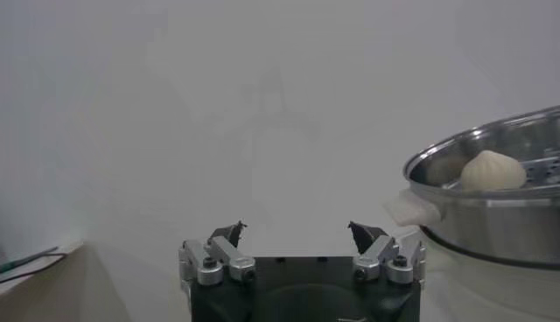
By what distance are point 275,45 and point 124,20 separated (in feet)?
1.013

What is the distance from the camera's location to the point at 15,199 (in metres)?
0.647

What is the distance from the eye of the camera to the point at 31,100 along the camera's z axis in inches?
23.91

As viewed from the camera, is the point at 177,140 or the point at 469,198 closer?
the point at 469,198

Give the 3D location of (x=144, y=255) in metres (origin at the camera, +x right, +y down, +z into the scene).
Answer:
(-0.320, 0.217, 0.670)

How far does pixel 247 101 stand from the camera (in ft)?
1.981

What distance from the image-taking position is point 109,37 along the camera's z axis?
22.95 inches

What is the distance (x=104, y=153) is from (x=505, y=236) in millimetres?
703

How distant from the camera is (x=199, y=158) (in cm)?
62.7

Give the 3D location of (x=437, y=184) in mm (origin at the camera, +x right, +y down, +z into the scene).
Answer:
(228, 32, 419)

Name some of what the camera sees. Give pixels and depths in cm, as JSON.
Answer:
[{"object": "steamer", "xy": [499, 210], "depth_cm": 26.1}]

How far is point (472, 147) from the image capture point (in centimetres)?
43.2

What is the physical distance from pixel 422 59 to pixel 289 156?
338mm

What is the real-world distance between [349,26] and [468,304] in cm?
50.9

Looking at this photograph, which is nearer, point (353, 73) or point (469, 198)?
point (469, 198)

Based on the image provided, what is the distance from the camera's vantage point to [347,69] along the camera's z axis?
59.0 cm

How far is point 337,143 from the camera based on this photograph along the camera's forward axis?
24.39 inches

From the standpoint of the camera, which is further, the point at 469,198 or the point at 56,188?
the point at 56,188
